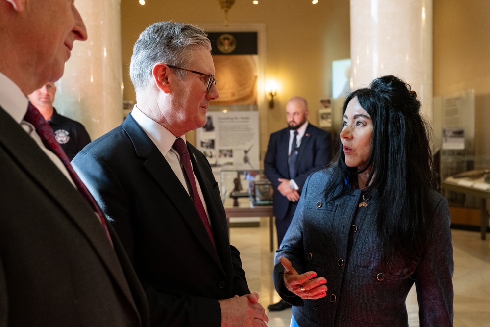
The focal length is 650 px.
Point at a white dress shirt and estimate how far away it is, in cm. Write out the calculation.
Pixel: (166, 148)
Endpoints: (135, 105), (210, 224)
Span in pixels = √((210 - 135)² + (224 - 105)²) = 141 px
Physical span ≈ 42.0 cm
Distance = focal length × physical span / span in pixels = 650 × 42.0 / 141 = 193.6 cm
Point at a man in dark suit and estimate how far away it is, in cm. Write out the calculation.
Pixel: (293, 165)
Endpoints: (269, 310), (305, 99)
Span in pixels = √((305 - 269)² + (310 - 99)²) = 214 px
Physical span ≈ 155.6 cm
Distance = focal length × physical span / span in pixels = 650 × 155.6 / 214 = 472.6 cm
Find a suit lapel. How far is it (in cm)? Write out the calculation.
Pixel: (168, 183)
Endpoints: (127, 116), (220, 265)
Span in pixels = √((220 - 127)² + (265 - 116)²) = 176 px
Physical span ≈ 49.3 cm
Distance = focal length × physical span / span in pixels = 650 × 49.3 / 176 = 182.1 cm
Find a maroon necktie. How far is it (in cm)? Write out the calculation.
Pixel: (62, 156)
Endpoints: (29, 103), (111, 243)
Span in pixels = √((111 - 29)² + (243 - 103)²) = 162 px
Physical span ≈ 33.6 cm
Distance = focal length × physical span / span in pixels = 650 × 33.6 / 162 = 134.8 cm
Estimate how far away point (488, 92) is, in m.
6.714
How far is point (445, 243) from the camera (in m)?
1.962
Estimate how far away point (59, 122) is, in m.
3.600
